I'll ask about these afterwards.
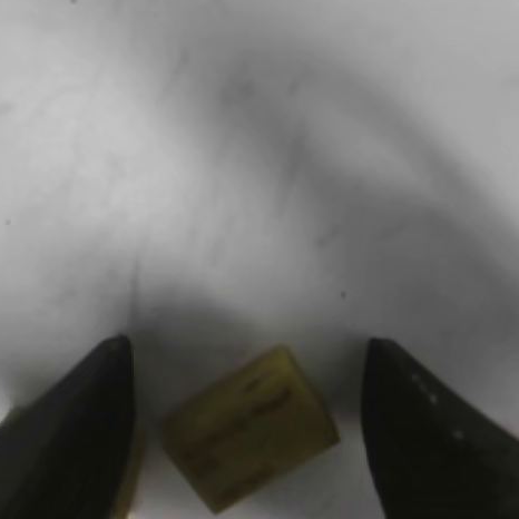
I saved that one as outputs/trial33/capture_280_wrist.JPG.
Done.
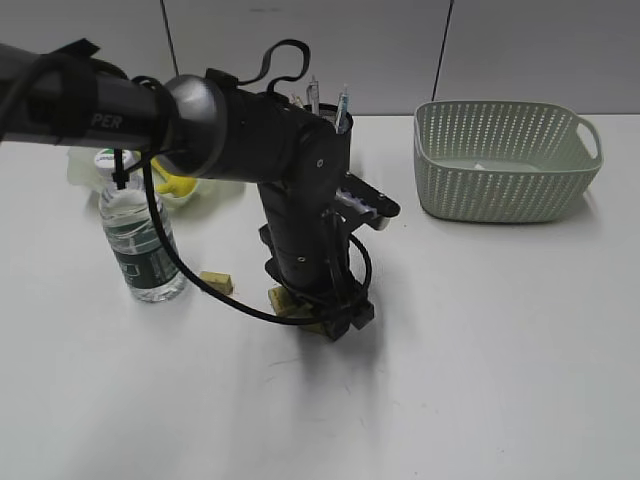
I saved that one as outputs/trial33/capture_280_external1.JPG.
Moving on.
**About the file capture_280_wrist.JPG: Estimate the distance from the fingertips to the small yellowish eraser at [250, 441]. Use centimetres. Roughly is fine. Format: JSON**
{"estimate_cm": 1}

